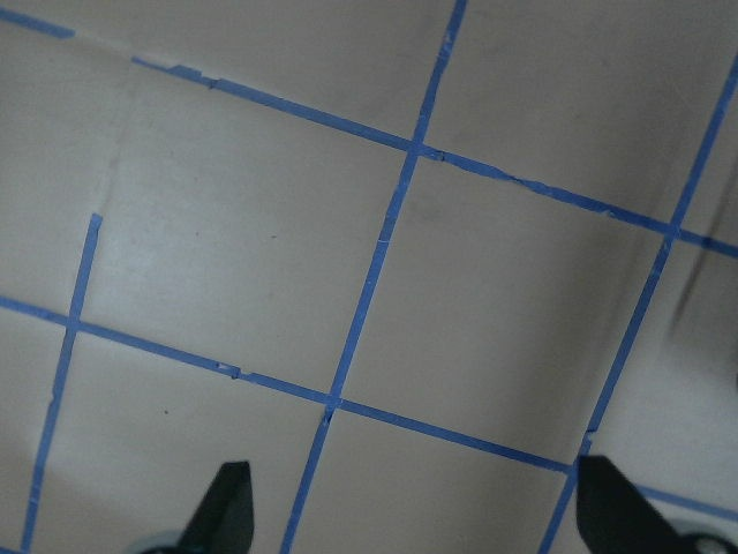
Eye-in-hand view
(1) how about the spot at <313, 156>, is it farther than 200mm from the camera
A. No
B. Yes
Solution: B
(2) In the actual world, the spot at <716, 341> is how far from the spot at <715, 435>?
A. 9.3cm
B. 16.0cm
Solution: A
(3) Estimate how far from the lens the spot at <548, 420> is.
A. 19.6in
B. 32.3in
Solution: A
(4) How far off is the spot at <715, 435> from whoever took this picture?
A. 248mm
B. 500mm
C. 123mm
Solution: B
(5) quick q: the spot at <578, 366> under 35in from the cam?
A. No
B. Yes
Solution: B
